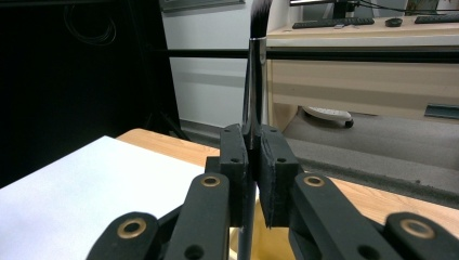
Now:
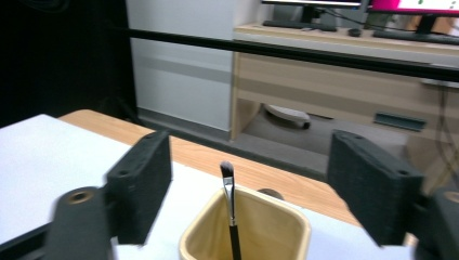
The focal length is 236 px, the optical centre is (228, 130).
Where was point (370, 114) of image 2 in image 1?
[420, 107]
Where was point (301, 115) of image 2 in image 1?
[342, 114]
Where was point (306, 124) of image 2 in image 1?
[349, 122]
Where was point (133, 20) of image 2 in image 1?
[170, 41]
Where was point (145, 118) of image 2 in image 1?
[187, 129]
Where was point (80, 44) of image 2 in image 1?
[127, 69]
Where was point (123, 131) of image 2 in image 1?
[170, 146]
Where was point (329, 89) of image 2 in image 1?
[370, 85]
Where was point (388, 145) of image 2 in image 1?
[448, 139]
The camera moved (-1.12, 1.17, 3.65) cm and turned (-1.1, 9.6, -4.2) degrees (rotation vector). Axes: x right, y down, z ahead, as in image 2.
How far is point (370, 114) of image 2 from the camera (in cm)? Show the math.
Same point in image 1: (420, 107)
Lens distortion: small
Without the rotation = (420, 107) rotated by (1.1, -9.6, 4.2) degrees = (363, 116)
Shift in x = 363 − 370 = -7 px, too small to triangulate
Estimated depth ≈ 119.3 cm
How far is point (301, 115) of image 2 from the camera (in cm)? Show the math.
Same point in image 1: (342, 114)
Lens distortion: small
Without the rotation = (342, 114) rotated by (1.1, -9.6, 4.2) degrees = (298, 117)
Shift in x = 298 − 301 = -3 px, too small to triangulate
Estimated depth ≈ 180.8 cm
